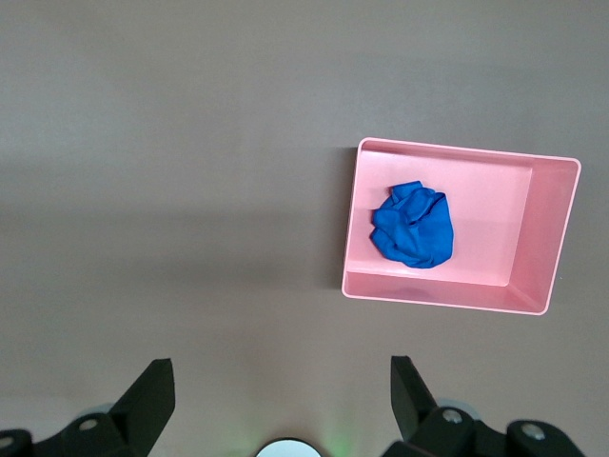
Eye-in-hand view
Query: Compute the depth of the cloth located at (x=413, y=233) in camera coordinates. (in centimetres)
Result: ~61.6 cm
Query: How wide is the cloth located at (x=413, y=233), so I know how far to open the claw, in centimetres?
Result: ~13.4 cm
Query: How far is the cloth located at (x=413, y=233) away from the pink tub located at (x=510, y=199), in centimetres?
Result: ~18.3 cm
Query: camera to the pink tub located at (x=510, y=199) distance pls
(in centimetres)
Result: ~63.0 cm
